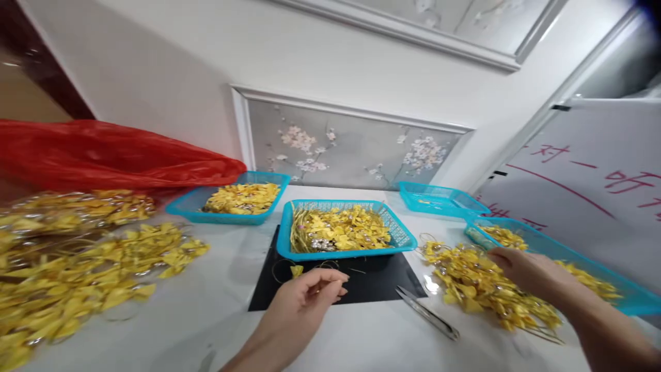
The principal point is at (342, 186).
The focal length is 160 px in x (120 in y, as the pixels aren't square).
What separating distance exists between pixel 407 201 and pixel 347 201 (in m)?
0.269

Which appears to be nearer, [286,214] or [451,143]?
[286,214]

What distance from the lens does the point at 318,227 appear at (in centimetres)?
39.6

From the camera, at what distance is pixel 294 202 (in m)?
0.431

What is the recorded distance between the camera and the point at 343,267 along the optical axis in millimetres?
362

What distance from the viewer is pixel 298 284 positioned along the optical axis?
0.195m

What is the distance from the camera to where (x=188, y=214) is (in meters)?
0.377

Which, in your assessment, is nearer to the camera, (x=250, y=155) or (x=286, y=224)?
(x=286, y=224)

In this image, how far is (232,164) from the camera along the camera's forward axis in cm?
50.5

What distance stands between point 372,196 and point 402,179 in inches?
7.39

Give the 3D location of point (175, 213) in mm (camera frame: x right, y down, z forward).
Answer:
(-375, 81, 369)

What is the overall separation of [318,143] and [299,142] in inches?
2.40

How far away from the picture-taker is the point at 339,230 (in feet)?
1.271

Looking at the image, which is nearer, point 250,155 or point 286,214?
point 286,214

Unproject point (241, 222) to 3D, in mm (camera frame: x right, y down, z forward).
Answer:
(-240, 114, 390)

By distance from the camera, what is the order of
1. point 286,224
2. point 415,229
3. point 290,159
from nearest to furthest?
1. point 286,224
2. point 415,229
3. point 290,159

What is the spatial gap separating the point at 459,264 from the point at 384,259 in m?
0.146

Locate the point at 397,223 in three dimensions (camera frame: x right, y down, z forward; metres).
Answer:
(0.137, 0.121, 0.409)

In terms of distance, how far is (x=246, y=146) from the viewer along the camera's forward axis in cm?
52.1

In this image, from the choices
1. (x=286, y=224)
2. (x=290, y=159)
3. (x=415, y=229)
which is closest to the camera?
(x=286, y=224)

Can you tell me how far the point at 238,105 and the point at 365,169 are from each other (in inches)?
18.18

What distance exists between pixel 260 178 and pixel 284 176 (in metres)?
0.093

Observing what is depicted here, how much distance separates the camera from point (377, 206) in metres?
0.481
